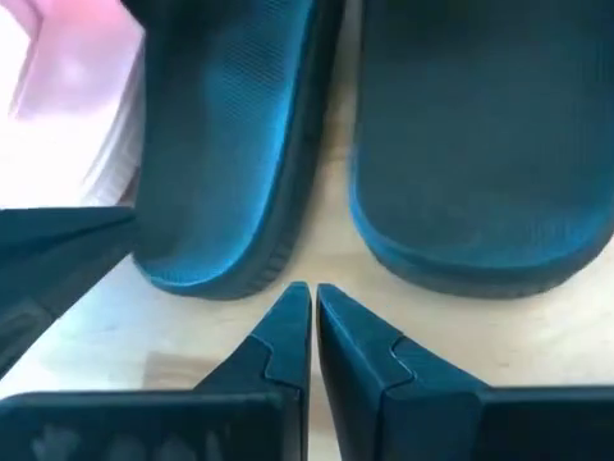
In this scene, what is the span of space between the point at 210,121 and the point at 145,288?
81 mm

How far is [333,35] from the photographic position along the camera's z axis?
16.6cm

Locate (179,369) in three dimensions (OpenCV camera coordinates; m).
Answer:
(-0.052, 0.057, 0.167)

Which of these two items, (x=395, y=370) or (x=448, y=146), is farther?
(x=448, y=146)

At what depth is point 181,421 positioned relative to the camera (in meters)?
0.034

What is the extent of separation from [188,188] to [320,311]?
0.087 meters

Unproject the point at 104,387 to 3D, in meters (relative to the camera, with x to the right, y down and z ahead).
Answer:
(-0.090, 0.070, 0.179)

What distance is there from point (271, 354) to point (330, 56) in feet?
0.445

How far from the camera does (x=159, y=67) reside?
0.603 feet

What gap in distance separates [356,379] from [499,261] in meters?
0.057

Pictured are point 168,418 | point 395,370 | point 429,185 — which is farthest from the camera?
point 429,185

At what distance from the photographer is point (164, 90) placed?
0.588ft

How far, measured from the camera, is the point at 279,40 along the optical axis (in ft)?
0.527

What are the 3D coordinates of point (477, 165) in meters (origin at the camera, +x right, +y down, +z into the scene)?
(0.048, -0.018, 0.119)

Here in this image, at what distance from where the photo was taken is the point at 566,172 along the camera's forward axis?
112 millimetres

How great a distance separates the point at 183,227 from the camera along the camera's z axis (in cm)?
15.5

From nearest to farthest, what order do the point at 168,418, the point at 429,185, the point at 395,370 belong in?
the point at 168,418 → the point at 395,370 → the point at 429,185

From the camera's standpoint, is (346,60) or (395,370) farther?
(346,60)

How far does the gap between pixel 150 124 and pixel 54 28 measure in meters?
0.115

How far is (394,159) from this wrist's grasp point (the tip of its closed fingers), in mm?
49

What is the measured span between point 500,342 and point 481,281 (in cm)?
2.9

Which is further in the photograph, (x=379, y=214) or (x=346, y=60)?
(x=346, y=60)

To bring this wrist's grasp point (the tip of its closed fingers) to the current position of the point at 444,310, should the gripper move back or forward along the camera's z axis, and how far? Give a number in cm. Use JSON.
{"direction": "forward", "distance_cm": 2.7}

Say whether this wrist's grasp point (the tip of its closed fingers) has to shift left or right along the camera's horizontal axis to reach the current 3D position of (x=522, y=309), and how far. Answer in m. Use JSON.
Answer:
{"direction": "right", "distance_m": 0.061}

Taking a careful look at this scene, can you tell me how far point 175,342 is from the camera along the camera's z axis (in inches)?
6.75

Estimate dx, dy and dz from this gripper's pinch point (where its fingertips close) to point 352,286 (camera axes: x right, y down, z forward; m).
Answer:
(0.012, 0.001, 0.040)

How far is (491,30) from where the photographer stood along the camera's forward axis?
0.419ft
